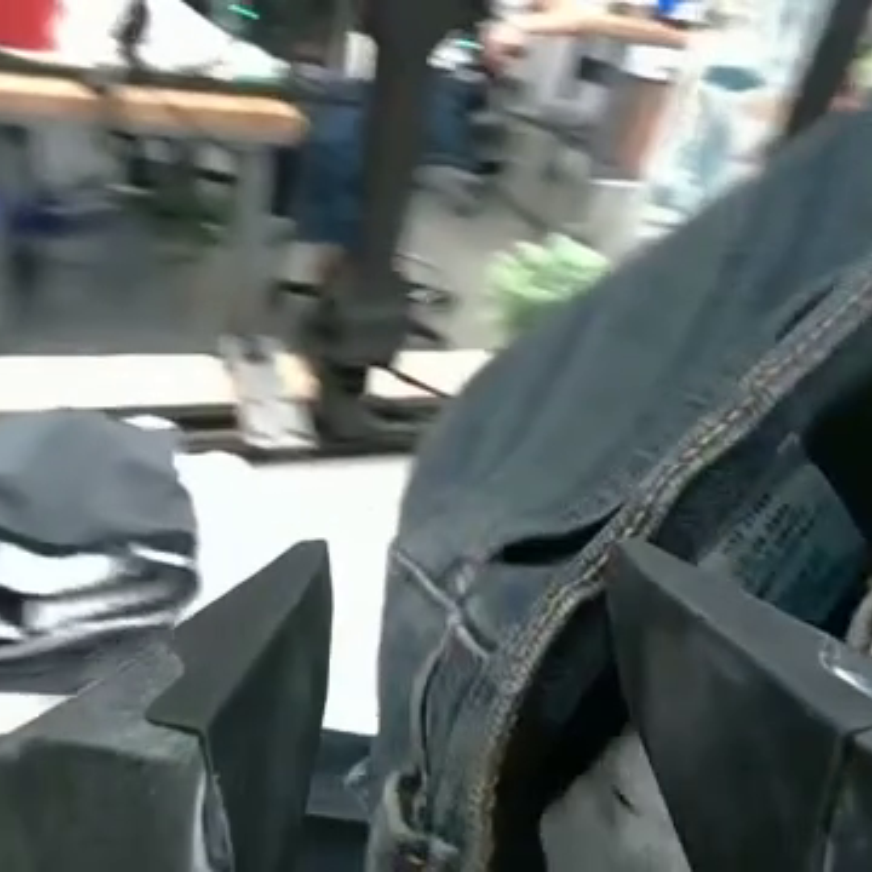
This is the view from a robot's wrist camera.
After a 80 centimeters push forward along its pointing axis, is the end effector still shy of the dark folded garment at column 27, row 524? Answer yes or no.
No
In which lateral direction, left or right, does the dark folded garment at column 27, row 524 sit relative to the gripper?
Easy: left.
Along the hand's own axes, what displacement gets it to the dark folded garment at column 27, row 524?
Go 22.2 centimeters left, 14.2 centimeters down and 30.9 centimeters forward.
